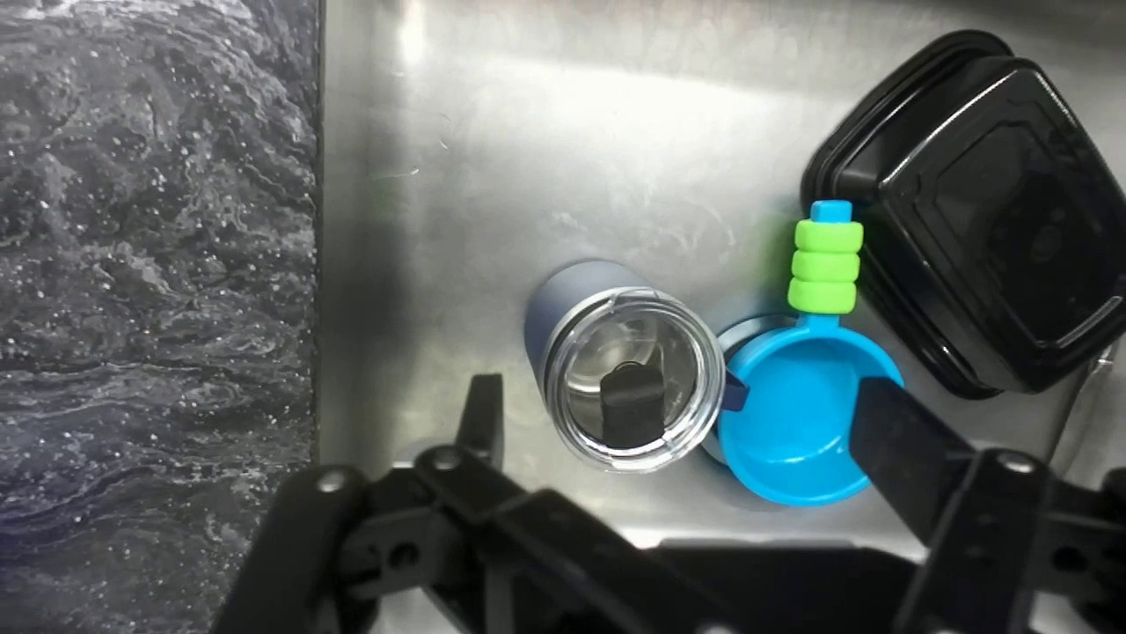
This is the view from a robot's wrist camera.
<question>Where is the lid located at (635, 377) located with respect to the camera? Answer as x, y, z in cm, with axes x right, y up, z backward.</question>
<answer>(3.6, -2.8, -31.9)</answer>
